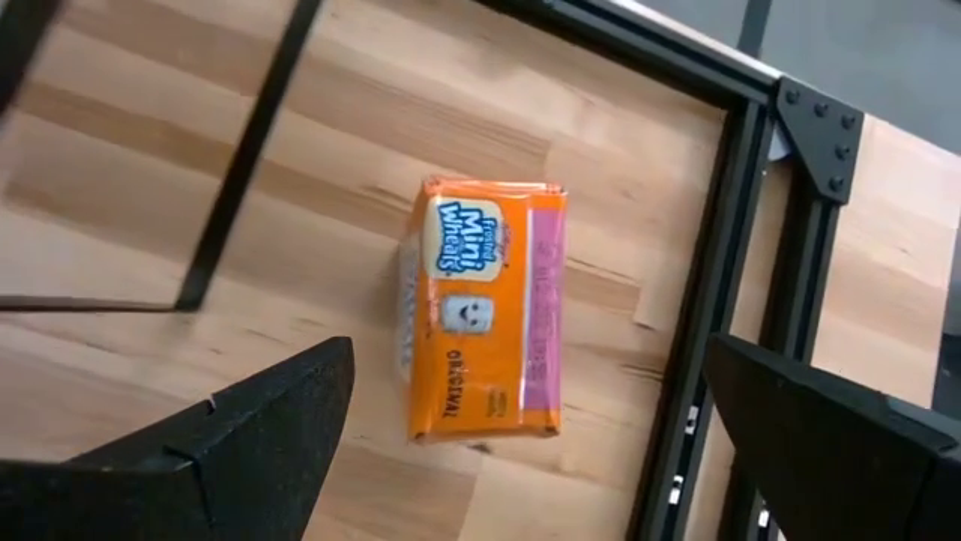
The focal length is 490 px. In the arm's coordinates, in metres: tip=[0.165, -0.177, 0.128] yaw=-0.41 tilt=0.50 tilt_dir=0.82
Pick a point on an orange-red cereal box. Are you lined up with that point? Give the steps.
Orange-red cereal box: pixel (482, 253)
Where the gripper would land: (513, 348)
Offset right in the image ≈ -0.008 m
Offset up in the image ≈ 0.026 m
Image right, in the arm's axes = (cos(yaw), sin(yaw)) = (cos(-0.41), sin(-0.41)) = (0.917, -0.399)
Image up, in the arm's axes = (-sin(yaw), cos(yaw)) = (0.399, 0.917)
Move = offset right × image right + offset up × image up = -0.008 × (0.917, -0.399) + 0.026 × (0.399, 0.917) = (0.003, 0.027) m
New position = tip + move = (0.165, -0.177) + (0.003, 0.027) = (0.168, -0.150) m
Length of the move = √(0.003² + 0.027²) = 0.027 m
Lined up (within 0.02 m)? 0.027 ≥ 0.02, so no
